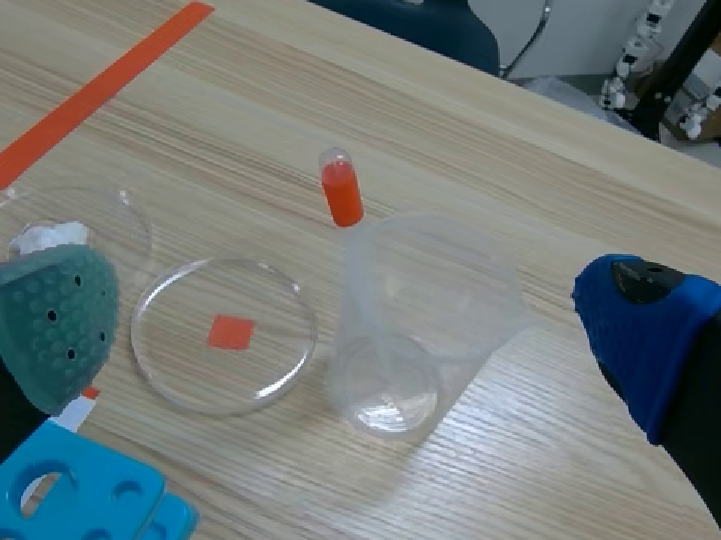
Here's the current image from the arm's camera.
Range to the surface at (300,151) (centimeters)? That's 40.8 cm.
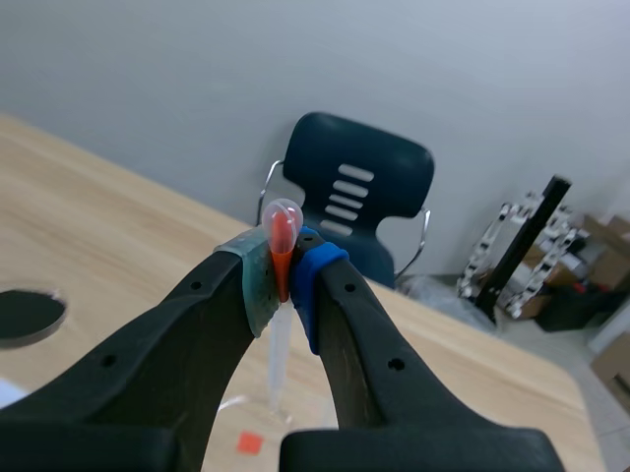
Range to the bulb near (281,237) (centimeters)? That's 10.6 cm.
